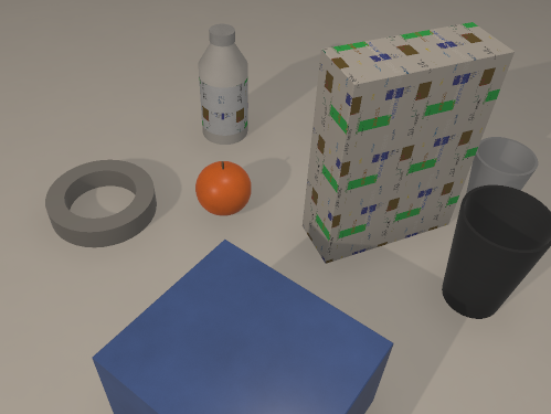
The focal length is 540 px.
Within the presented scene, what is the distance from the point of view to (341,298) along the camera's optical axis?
0.534 meters

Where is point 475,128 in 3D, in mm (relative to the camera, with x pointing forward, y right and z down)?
(509, 190, -74)

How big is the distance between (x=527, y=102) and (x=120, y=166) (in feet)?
1.941

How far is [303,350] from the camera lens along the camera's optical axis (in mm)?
386

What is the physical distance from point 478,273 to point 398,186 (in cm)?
11.0

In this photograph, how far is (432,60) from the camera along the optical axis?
1.447ft

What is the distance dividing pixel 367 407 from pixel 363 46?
0.301 m

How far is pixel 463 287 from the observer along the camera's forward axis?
0.498 m

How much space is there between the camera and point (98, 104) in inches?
29.58

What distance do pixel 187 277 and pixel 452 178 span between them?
29.2 centimetres

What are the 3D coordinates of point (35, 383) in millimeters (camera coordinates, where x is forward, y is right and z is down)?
(460, -203, 150)

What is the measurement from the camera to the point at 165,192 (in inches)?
24.83

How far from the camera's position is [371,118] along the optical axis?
443mm

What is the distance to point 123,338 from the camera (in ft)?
1.272

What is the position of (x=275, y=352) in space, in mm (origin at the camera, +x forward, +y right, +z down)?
(384, 0, 104)

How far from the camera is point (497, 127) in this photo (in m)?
0.750

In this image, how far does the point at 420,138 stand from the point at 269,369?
0.810ft

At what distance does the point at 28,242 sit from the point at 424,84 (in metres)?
0.427
